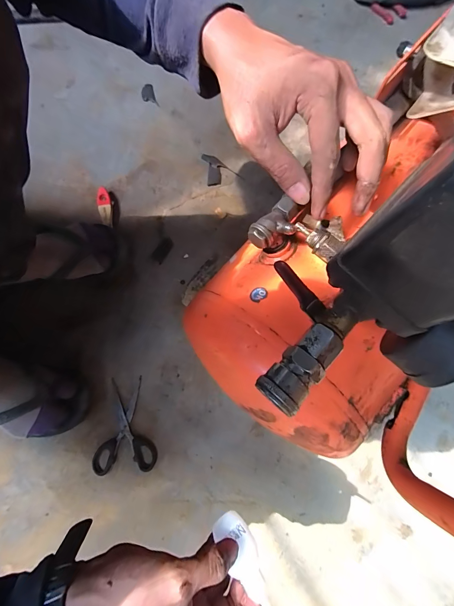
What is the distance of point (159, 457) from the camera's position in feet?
1.510

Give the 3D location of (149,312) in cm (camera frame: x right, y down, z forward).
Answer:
(-13.7, 1.7, 52.6)

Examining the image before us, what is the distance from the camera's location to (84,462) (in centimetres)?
46.3

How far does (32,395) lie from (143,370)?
16.7 cm

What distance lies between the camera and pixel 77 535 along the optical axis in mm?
275

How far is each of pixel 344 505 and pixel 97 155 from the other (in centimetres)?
77.3

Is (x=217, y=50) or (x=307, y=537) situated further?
(x=307, y=537)

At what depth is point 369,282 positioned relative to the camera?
0.128 meters

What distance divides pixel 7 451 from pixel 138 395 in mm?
217

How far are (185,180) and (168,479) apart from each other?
1.765ft

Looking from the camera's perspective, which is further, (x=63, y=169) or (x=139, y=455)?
(x=63, y=169)

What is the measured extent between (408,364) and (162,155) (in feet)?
2.013

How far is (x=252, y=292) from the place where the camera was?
26.2cm

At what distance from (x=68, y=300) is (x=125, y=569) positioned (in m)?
0.410

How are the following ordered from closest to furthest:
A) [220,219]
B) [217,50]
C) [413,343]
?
[413,343]
[217,50]
[220,219]

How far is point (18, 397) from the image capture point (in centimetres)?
44.9

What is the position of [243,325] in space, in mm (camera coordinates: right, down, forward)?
(14, 19, 248)

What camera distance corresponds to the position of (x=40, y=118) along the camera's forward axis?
63.6 cm

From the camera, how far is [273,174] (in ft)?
0.727

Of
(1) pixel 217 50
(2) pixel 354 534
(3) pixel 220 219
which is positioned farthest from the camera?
(3) pixel 220 219

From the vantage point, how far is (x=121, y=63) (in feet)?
2.241

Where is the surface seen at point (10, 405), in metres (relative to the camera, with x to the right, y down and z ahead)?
(-0.323, 0.153, 0.442)

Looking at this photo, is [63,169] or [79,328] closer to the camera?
[79,328]
